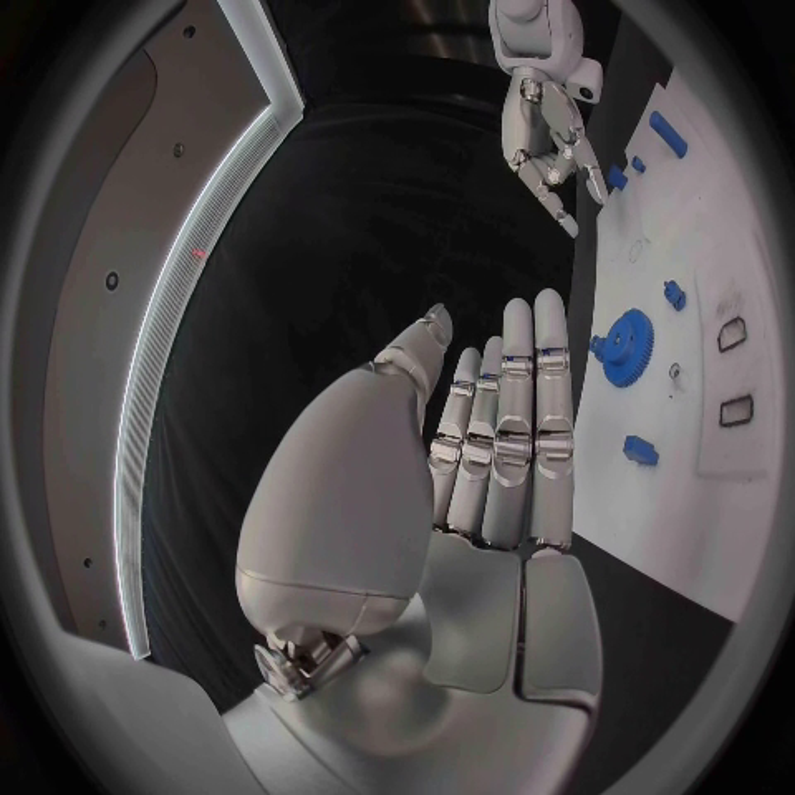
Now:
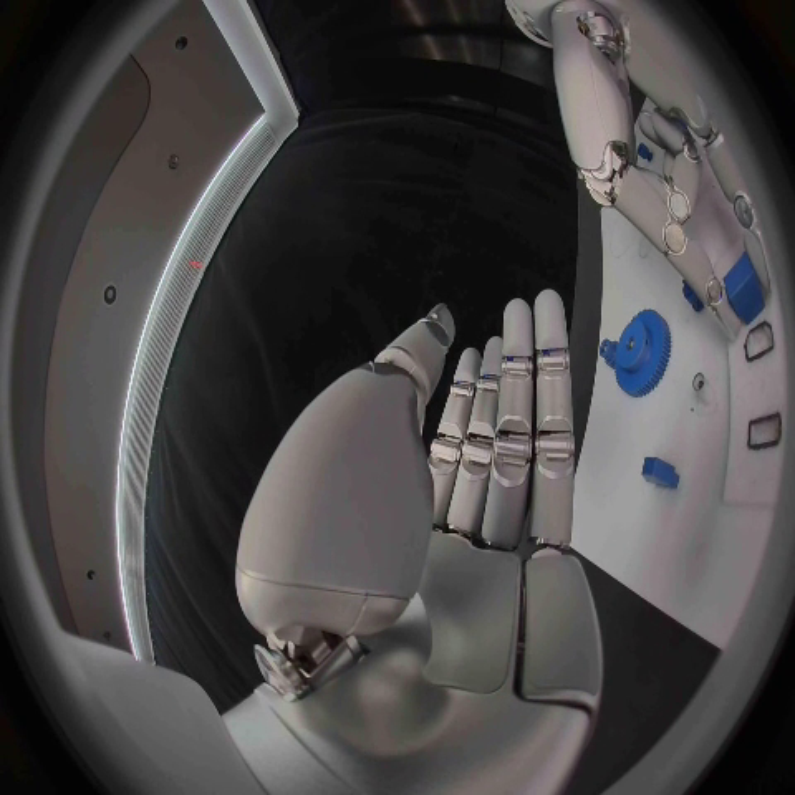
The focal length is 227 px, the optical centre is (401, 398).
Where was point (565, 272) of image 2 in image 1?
[562, 274]
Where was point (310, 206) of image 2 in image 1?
[314, 200]
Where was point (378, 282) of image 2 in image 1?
[380, 277]
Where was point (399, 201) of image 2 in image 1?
[403, 199]
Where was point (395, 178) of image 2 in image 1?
[398, 176]
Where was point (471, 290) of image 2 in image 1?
[470, 289]
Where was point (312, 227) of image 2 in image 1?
[316, 222]
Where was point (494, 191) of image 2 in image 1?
[495, 193]
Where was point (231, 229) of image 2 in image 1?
[233, 220]
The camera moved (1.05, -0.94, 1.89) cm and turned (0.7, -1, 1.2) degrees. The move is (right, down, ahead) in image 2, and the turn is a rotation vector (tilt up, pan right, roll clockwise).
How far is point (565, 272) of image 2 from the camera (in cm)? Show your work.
Same point in image 1: (562, 274)
Lens distortion: too large to triangulate
Depth by eye ≈ 51.5 cm
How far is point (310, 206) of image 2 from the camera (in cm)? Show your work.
Same point in image 1: (314, 200)
Lens distortion: too large to triangulate
Depth by eye ≈ 71.5 cm
